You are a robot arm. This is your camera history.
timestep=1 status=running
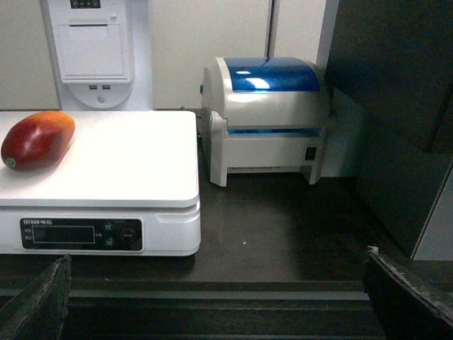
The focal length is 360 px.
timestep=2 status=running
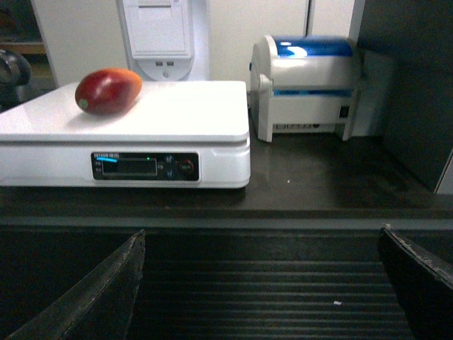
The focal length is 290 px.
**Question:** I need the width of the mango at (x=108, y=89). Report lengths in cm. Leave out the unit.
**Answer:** 8.8

